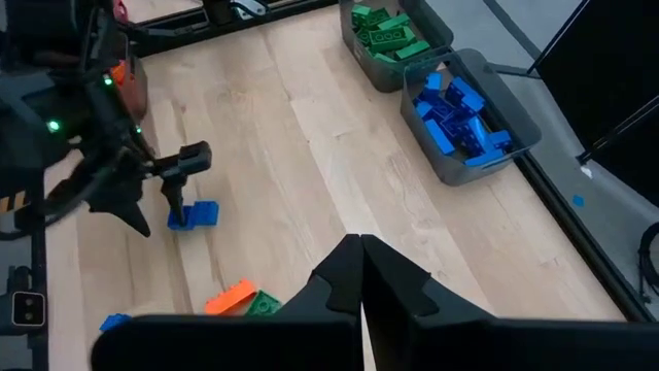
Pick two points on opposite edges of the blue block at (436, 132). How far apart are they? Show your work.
Real span: about 6.6 cm
Opposite edges: (428, 120), (451, 154)
Span in pixels = sqrt((451 - 428)^2 + (154 - 120)^2) = 41 px
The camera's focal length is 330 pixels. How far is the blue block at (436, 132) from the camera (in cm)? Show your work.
Depth = focal length * real span / span in pixels = 330 * 6.6 / 41 = 53.1 cm
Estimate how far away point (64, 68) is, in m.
0.297
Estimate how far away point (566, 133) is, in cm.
153.1
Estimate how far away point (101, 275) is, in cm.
46.8
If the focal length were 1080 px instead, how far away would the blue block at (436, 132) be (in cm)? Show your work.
Depth = focal length * real span / span in pixels = 1080 * 6.6 / 41 = 173.9 cm
